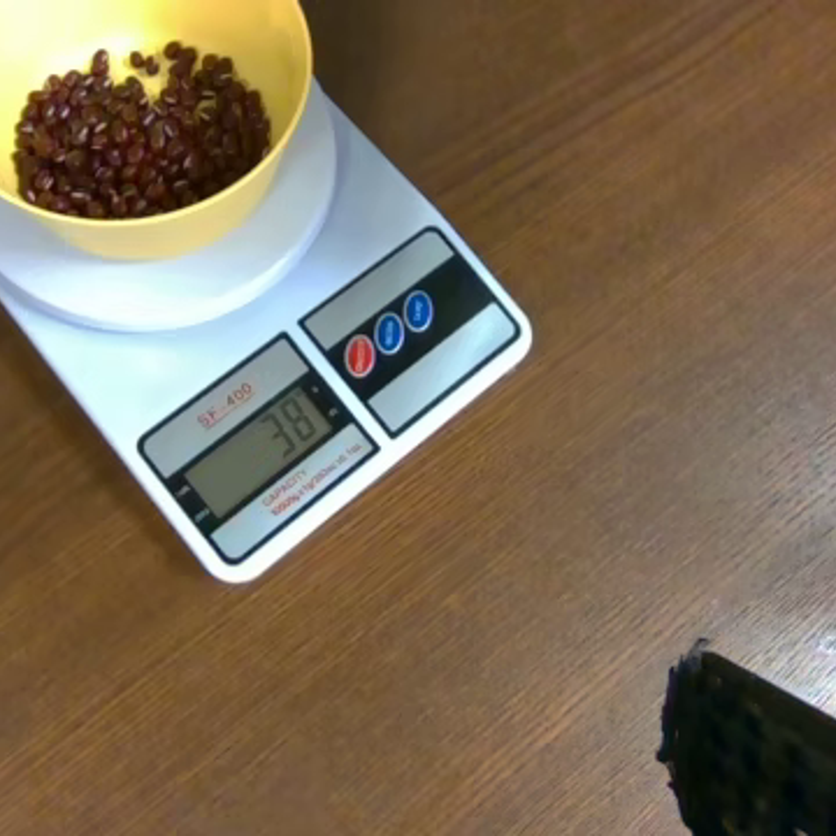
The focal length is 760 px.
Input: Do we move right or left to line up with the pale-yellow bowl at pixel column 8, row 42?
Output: For the pale-yellow bowl at pixel column 8, row 42, it's left.
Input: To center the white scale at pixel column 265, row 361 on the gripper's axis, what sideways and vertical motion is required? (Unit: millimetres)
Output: Shift 22 millimetres to the left and 30 millimetres down.
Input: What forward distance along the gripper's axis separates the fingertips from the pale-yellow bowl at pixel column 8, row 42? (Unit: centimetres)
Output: Roughly 21.7 centimetres.
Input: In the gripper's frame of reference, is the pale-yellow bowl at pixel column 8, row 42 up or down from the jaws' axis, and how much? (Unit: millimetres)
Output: Go 75 millimetres up.
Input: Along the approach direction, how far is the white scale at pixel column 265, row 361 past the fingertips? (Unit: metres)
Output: 0.185 metres ahead.
